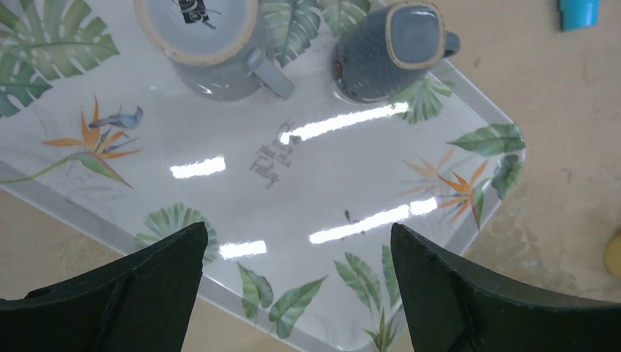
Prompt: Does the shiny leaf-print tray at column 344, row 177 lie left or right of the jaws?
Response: right

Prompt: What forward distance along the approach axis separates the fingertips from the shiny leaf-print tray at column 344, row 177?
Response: 121 mm

